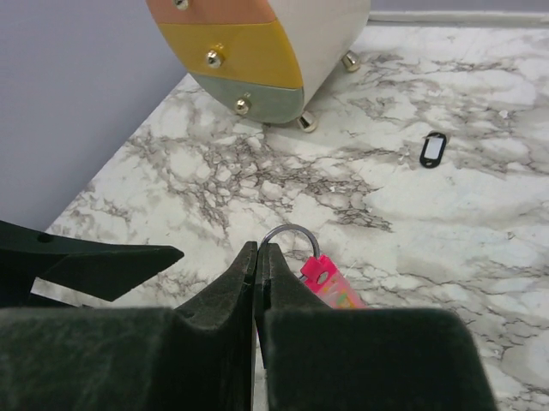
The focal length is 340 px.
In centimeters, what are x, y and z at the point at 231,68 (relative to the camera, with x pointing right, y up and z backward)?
(-5.7, 17.4, -42.4)

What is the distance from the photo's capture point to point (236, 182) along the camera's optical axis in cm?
48.1

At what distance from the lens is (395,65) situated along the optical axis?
0.480 meters

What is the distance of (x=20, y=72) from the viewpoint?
548 millimetres

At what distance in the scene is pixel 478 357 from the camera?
0.033 meters

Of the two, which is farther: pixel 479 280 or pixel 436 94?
pixel 436 94

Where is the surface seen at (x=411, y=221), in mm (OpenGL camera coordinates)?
(140, -15, -348)

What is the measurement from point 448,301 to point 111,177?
0.574m

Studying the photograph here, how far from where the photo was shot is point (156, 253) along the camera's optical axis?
8.24 inches

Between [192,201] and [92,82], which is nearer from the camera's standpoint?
[192,201]

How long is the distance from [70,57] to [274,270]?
0.669 meters

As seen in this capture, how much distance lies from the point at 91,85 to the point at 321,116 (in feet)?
1.469

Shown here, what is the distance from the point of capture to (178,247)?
45.9 centimetres

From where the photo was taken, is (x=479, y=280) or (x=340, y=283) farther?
(x=479, y=280)

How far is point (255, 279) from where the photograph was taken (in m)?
0.101

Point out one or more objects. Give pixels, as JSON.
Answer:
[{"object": "stiff wire ring", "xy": [292, 228]}]

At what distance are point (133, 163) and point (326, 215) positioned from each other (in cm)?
39.8

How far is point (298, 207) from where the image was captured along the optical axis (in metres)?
0.414
